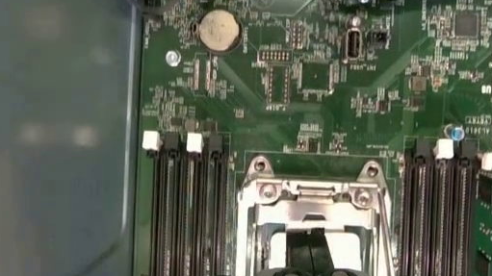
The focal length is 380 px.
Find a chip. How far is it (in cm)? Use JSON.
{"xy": [465, 22], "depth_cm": 19.0}
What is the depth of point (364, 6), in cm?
19.1
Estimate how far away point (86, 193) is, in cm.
15.2
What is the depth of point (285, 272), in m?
0.111
